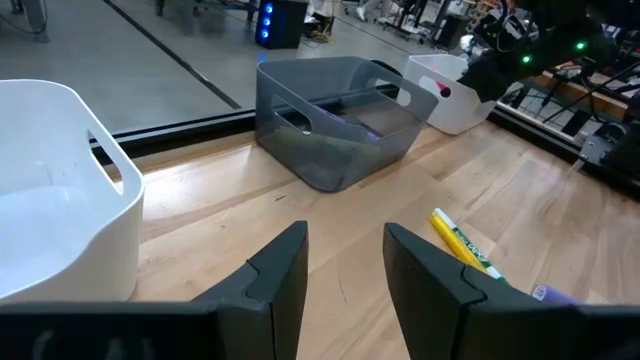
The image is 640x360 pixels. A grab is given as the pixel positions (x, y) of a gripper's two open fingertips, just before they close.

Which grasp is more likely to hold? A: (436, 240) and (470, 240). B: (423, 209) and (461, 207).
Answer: A

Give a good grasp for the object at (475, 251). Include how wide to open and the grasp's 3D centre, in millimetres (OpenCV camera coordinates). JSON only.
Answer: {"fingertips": [[433, 244], [475, 241]], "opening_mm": 54, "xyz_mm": [130, 59, 315]}

